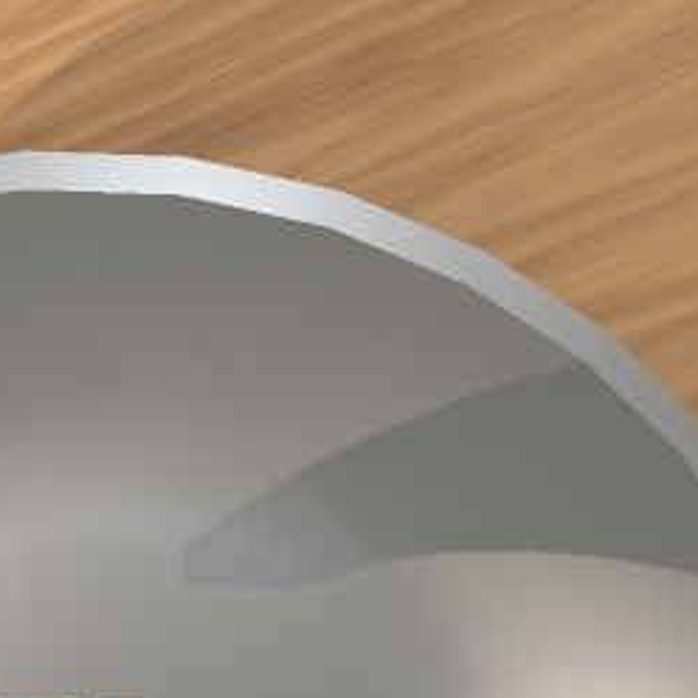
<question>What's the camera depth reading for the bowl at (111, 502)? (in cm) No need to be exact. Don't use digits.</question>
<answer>Nine centimetres.</answer>
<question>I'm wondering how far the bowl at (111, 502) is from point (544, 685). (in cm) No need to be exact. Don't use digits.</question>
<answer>Six centimetres.</answer>
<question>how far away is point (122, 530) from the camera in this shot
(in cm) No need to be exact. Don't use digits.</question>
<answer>Nine centimetres.</answer>
